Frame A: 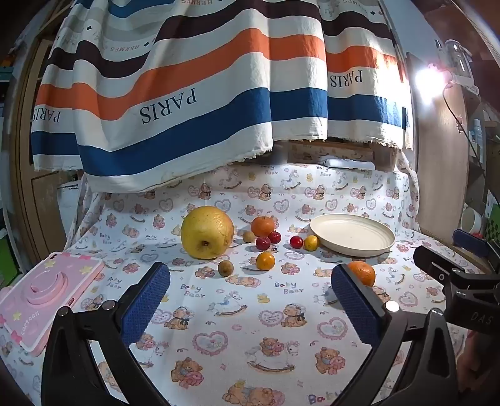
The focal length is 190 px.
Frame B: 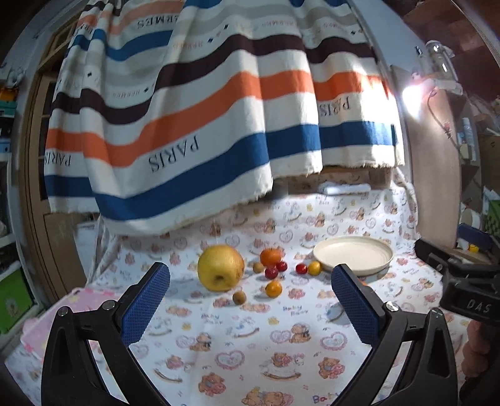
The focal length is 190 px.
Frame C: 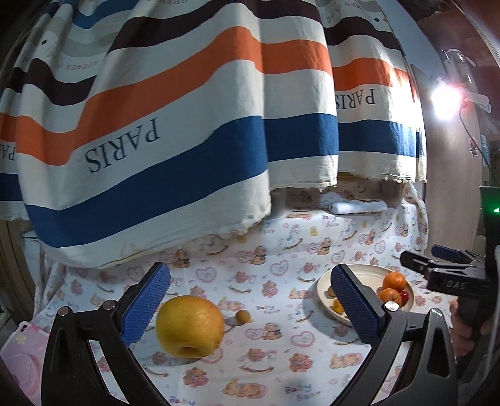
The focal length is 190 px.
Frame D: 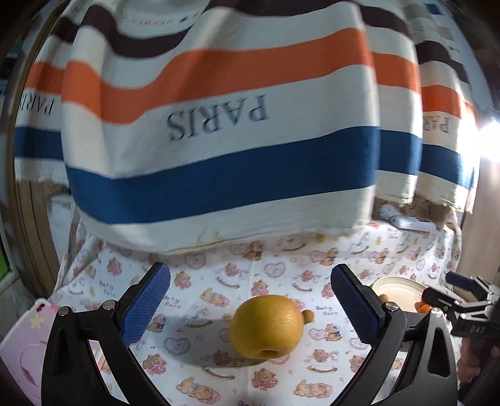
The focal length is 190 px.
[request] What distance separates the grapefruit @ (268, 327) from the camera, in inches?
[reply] 6.6 in
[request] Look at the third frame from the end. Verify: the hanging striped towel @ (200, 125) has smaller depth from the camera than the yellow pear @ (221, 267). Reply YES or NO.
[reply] NO
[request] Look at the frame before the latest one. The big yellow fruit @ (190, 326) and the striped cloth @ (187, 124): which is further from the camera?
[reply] the striped cloth
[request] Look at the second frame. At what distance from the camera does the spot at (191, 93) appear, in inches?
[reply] 14.8 in
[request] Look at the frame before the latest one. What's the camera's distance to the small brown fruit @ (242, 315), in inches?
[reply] 10.4 in
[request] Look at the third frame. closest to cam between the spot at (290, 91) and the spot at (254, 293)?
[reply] the spot at (290, 91)
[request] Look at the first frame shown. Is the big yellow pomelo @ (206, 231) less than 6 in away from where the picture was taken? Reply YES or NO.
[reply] NO
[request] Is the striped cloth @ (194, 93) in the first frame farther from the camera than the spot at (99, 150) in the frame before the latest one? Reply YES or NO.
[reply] YES
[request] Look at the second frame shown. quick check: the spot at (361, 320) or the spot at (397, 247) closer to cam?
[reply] the spot at (361, 320)
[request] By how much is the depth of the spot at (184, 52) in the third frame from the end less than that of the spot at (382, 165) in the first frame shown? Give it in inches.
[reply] 4.9 in
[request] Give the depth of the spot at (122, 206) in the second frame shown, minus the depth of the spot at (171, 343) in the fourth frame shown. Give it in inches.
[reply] 6.8 in
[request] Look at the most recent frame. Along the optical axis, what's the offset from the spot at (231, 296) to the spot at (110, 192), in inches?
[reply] -4.2 in
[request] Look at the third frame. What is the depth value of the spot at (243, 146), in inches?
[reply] 7.6 in
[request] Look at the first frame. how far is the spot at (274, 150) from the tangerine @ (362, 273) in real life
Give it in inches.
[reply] 12.4 in
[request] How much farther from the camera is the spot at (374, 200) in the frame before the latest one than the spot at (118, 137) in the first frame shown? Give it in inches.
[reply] 1.9 in
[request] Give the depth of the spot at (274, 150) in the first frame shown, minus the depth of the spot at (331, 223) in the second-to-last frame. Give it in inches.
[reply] 3.0 in
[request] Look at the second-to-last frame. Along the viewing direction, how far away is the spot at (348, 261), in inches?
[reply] 14.6 in
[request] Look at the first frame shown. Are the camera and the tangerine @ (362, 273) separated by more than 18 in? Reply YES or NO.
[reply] NO
